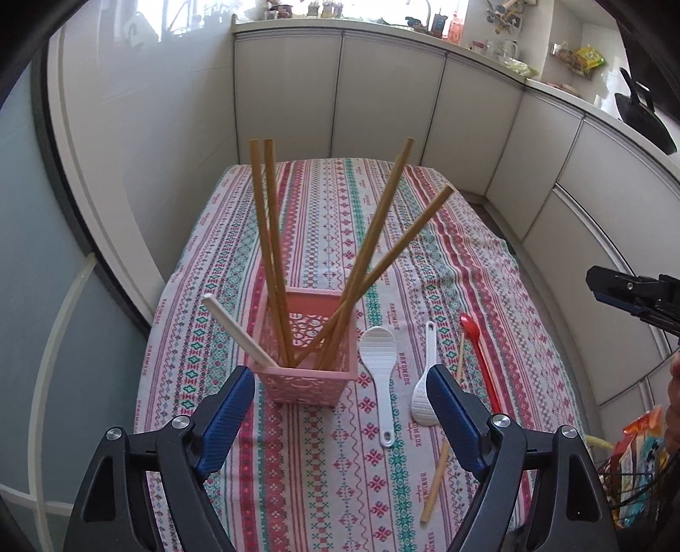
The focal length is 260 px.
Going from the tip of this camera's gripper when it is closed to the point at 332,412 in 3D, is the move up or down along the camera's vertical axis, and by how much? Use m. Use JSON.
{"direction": "down", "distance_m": 0.083}

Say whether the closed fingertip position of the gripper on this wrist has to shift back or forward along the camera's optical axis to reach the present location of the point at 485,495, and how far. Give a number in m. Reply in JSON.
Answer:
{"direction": "back", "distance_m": 0.088}

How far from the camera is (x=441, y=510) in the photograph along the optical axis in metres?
0.187

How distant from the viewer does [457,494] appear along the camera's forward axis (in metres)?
0.199

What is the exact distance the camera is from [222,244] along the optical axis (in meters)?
0.387

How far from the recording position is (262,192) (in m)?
0.177

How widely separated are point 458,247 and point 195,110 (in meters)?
0.759

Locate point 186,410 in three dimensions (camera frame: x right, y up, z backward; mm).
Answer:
(-165, -120, -225)

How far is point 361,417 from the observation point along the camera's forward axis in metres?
0.250

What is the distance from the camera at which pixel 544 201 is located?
0.739 metres

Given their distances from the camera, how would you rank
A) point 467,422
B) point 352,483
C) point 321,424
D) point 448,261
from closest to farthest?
point 467,422
point 352,483
point 321,424
point 448,261

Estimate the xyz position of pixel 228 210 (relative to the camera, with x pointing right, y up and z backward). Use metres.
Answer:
(-0.215, 0.166, -0.446)

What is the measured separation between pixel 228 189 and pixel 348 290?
17.81 inches

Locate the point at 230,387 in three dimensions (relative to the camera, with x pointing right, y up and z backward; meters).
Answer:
(-0.043, -0.034, -0.091)

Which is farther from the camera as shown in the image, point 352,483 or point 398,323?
point 398,323

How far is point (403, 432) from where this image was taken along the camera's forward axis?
0.799ft

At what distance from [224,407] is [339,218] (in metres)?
0.420

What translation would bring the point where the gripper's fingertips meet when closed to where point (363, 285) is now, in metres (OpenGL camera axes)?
(0.016, 0.044, -0.060)

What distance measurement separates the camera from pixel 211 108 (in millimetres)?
591

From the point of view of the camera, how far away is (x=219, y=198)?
467 mm

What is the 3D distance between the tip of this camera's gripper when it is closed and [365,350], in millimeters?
169

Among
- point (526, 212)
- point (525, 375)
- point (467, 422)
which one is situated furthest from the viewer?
point (526, 212)

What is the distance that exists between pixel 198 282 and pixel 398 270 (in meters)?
0.290

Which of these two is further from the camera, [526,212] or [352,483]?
[526,212]

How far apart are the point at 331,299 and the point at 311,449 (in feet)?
0.485

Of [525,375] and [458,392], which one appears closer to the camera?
[458,392]

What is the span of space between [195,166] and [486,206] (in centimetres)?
132.2
